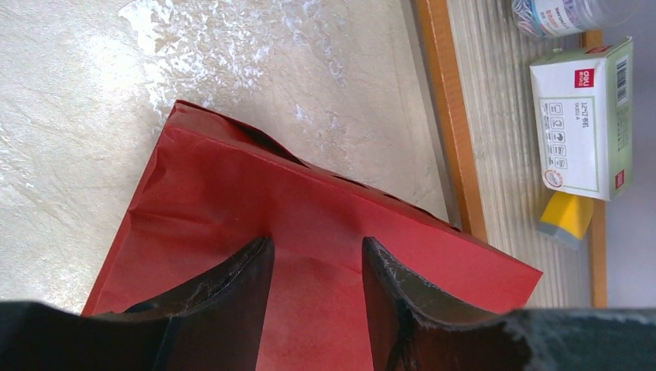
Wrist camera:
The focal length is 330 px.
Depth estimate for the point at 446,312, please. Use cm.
6.9 cm

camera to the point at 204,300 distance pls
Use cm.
7.8 cm

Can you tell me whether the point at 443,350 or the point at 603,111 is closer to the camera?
the point at 443,350

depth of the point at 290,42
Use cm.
19.8 cm

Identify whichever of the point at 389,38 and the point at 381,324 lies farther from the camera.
the point at 389,38

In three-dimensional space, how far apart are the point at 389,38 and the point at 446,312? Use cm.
20.3 cm

